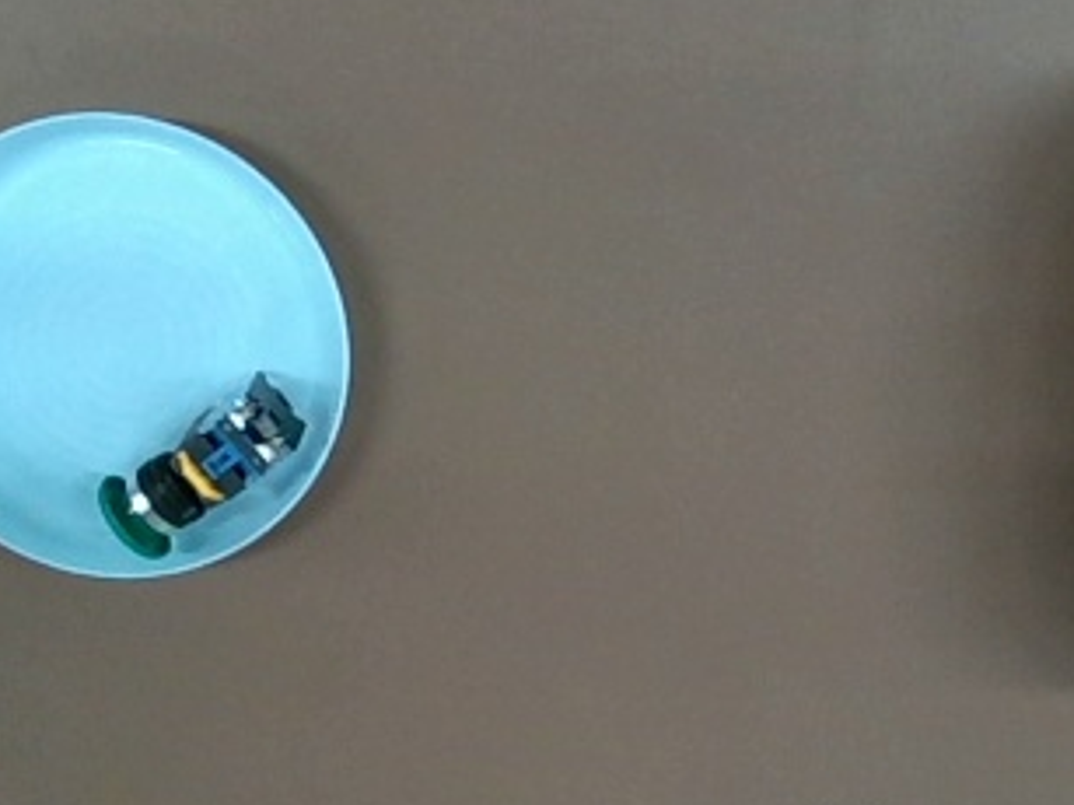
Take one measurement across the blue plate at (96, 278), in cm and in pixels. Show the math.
Real size ≈ 18.3 cm
Edge pixels: (111, 117), (111, 575)
Size in pixels = 575 - 117 = 458 px
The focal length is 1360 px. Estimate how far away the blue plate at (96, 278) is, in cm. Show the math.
Depth = focal length · real size / size in pixels = 1360 · 18.3 / 458 = 54.3 cm
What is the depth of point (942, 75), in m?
0.516
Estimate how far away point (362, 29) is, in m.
0.516
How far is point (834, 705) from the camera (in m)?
0.575
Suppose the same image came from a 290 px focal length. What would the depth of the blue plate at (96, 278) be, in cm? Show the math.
Depth = focal length · real size / size in pixels = 290 · 18.3 / 458 = 11.6 cm
